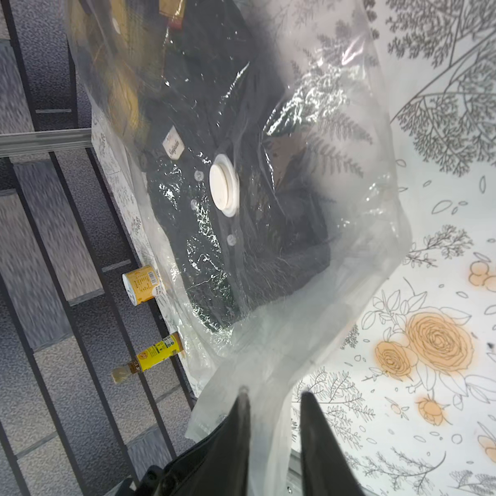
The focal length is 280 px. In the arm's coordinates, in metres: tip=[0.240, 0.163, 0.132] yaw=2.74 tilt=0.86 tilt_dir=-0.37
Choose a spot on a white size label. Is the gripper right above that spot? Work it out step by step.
White size label: pixel (172, 143)
Where the gripper would land: (430, 272)
Error right in the picture ≈ -0.260 m
Error up in the picture ≈ 0.044 m
Picture right, in the arm's axes = (cos(yaw), sin(yaw)) = (cos(2.74), sin(2.74)) = (-0.920, 0.391)
Picture up, in the arm's axes = (-sin(yaw), cos(yaw)) = (-0.391, -0.920)
Move = error right × picture right + error up × picture up = -0.260 × (-0.920, 0.391) + 0.044 × (-0.391, -0.920) = (0.222, -0.142) m
Target = tip + move = (0.240, 0.163) + (0.222, -0.142) = (0.462, 0.021) m
Distance to move = √(0.222² + (-0.142)²) = 0.264 m
Lined up (within 0.02 m)? 0.264 ≥ 0.02, so no
